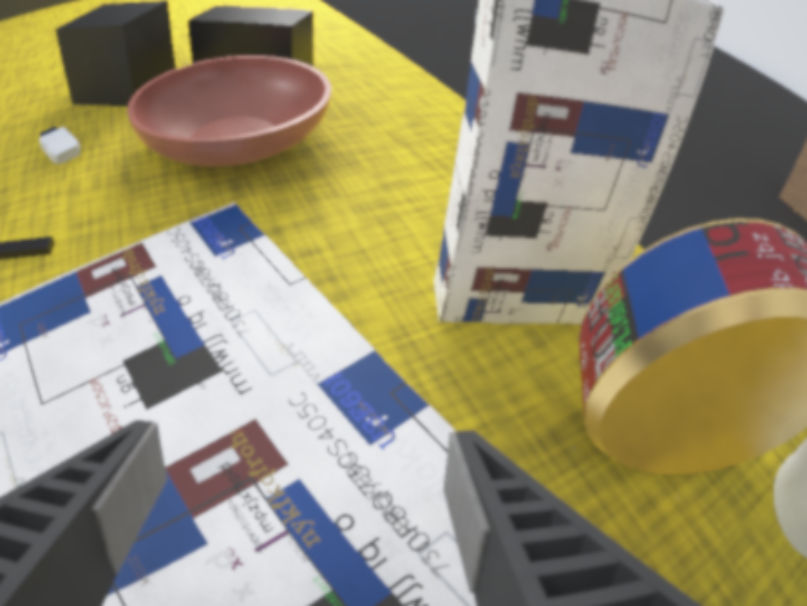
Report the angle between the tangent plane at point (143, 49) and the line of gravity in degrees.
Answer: 0
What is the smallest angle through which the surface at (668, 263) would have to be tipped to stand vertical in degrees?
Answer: 43
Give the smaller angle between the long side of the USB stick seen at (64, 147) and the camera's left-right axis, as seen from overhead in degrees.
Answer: 40
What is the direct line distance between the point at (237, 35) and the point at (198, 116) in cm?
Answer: 7.7
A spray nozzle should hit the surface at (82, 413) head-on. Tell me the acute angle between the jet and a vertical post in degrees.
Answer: 0
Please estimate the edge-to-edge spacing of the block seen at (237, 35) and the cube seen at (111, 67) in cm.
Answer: 1.6
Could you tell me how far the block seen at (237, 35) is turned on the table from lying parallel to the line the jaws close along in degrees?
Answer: 16
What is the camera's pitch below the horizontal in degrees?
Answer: 47
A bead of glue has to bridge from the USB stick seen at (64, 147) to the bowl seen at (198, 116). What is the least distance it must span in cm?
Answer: 4.3
